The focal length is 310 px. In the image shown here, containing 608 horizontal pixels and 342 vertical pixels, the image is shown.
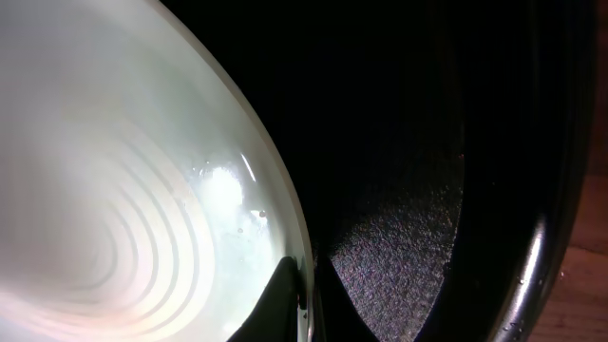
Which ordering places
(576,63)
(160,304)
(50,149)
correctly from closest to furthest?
(576,63), (50,149), (160,304)

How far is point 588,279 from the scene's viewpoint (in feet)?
0.326

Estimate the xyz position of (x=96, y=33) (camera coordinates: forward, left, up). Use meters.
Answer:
(0.076, 0.051, 0.034)

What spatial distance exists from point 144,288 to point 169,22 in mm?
90

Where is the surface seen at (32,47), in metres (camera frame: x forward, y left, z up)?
(0.079, 0.069, 0.032)

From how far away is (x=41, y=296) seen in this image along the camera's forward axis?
116 millimetres

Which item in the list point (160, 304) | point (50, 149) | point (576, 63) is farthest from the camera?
point (160, 304)

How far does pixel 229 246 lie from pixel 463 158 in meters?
0.074

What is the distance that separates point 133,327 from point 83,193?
5.9 centimetres

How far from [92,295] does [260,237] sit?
0.073 meters

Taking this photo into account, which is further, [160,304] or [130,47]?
[160,304]

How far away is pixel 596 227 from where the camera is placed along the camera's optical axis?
9.1 cm

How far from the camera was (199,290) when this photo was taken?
4.28 inches

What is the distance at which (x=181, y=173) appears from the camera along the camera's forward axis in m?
0.090

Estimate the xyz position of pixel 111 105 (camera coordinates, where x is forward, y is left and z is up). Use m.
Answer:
(0.083, 0.052, 0.017)

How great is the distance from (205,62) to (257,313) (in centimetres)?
6.0

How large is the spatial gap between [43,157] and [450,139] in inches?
4.64

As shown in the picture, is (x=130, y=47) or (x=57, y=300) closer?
(x=130, y=47)

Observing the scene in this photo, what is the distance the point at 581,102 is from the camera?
72 millimetres

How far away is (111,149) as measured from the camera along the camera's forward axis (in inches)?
3.50

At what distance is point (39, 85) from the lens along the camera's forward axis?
83 mm

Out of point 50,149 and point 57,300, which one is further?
point 57,300

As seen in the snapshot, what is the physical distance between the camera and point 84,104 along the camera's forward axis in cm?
8.4
